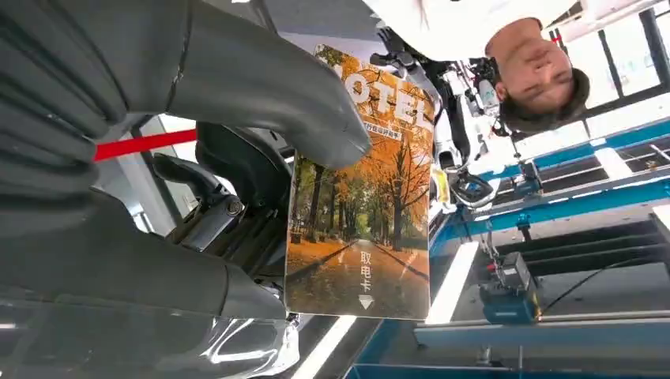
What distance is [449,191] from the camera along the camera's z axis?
6.885 feet

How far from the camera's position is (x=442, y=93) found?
172.9cm

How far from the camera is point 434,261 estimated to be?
385.9 centimetres
